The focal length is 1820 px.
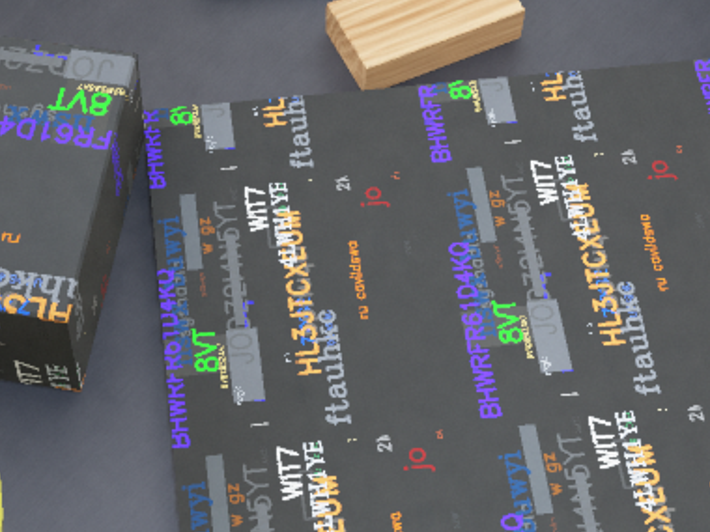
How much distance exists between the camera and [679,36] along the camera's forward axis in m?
0.518

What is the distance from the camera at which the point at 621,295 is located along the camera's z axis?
0.459 metres

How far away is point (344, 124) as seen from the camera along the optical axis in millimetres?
484

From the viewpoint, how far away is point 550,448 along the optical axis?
1.430 feet

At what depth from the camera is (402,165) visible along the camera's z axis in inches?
18.79

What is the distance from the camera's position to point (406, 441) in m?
0.435

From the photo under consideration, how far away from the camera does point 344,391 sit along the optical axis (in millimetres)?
442

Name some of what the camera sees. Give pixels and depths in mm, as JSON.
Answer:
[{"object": "block", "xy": [425, 21], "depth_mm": 501}]
